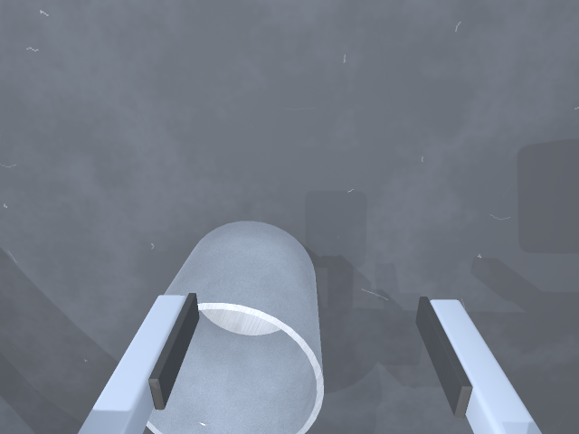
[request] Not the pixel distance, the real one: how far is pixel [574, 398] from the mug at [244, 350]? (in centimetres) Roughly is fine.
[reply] 25 centimetres.
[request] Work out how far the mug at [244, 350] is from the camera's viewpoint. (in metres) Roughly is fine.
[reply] 0.24 metres.
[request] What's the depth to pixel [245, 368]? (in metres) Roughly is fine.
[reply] 0.23 metres.
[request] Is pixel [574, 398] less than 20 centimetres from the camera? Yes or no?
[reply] No.
